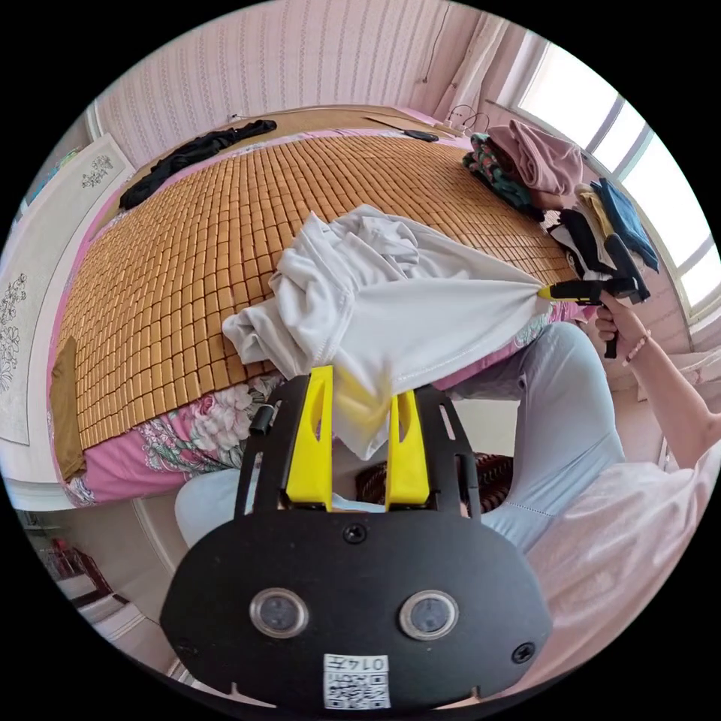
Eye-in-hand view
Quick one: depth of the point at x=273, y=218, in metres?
About 0.359 m from the camera.
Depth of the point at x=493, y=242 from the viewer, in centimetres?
About 41.9 cm.
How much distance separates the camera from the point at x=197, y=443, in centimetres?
Looks like 24.4 cm.
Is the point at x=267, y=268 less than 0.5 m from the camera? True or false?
true
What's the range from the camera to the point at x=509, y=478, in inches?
Around 12.7 in.
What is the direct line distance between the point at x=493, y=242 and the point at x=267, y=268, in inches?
~20.6 in
